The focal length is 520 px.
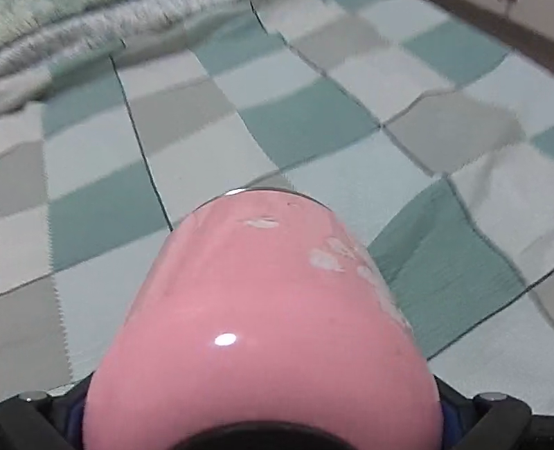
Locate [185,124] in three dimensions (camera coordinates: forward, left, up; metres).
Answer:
(0.493, 0.088, 0.098)

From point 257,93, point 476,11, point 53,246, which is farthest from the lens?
point 476,11

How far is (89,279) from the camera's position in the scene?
0.365m

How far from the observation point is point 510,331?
28.2 centimetres

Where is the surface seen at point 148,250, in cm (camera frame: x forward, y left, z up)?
(37.8, 9.5, -1.9)

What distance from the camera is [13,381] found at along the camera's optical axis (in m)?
0.303

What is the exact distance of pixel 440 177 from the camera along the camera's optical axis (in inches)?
14.47

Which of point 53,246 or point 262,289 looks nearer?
point 262,289

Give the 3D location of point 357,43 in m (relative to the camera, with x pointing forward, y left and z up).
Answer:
(0.544, -0.089, 0.200)

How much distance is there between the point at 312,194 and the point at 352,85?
153mm

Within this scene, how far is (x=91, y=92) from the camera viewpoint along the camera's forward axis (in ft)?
1.874

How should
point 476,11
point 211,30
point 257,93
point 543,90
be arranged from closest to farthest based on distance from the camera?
point 543,90 < point 257,93 < point 211,30 < point 476,11

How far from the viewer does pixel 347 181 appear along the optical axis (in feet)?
1.291

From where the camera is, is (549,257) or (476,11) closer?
(549,257)

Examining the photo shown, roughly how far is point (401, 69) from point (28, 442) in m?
0.486

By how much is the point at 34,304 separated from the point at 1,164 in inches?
8.52

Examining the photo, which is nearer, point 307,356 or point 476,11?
point 307,356

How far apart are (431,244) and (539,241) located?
2.98 inches

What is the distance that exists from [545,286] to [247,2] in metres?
0.532

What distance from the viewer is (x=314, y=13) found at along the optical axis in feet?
2.037

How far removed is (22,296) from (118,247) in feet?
0.279

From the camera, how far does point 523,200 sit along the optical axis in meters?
0.340

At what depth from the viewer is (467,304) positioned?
0.986 feet
